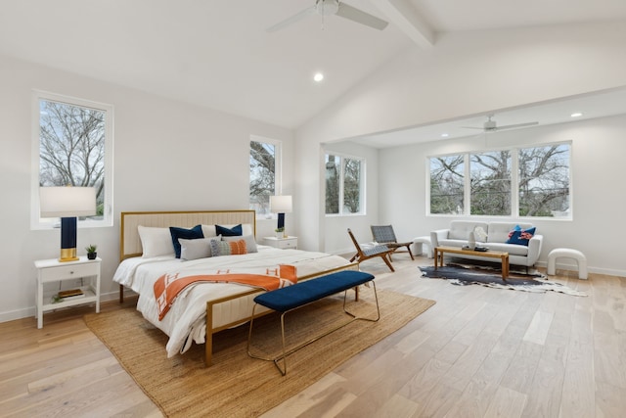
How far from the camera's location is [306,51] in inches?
165

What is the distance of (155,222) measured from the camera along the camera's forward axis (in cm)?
413

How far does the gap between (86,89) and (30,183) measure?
1.28 m

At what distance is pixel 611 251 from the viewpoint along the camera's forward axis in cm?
525

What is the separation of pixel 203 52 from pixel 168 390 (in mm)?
3632

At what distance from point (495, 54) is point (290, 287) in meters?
3.68

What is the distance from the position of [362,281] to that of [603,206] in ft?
17.0

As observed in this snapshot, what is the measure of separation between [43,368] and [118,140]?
2.69 m

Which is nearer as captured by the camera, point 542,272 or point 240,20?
point 240,20

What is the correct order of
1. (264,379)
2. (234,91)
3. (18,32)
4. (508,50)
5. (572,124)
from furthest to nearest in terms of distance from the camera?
(572,124) > (234,91) > (508,50) > (18,32) > (264,379)

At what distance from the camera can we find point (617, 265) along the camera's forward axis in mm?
5207

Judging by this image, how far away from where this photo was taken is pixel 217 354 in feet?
8.21

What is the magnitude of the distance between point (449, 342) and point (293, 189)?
13.5 feet

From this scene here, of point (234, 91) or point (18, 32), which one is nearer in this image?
point (18, 32)

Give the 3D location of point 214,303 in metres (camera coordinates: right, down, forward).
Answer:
(-0.78, 0.75, 2.39)

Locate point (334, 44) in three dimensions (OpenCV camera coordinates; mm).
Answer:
(291, -2272, 4172)

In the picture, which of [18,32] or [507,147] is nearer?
[18,32]

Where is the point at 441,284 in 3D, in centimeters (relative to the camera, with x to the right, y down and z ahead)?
(198, 116, 465)

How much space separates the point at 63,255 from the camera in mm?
3240

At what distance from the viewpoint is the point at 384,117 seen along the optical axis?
186 inches

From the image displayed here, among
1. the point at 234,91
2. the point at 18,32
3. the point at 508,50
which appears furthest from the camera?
the point at 234,91

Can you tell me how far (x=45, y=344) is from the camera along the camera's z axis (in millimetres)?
2697

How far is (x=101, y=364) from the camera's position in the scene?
2375 millimetres
